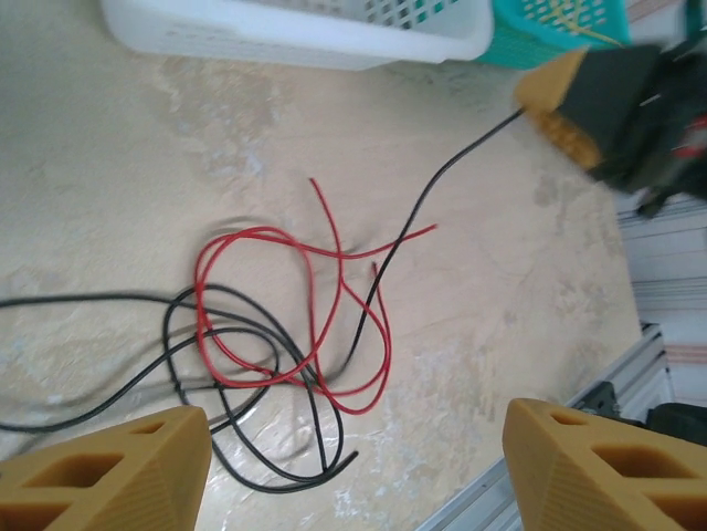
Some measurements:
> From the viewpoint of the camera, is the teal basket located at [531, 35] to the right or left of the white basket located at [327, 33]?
Right
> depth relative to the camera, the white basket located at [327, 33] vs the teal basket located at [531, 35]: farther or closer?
Closer
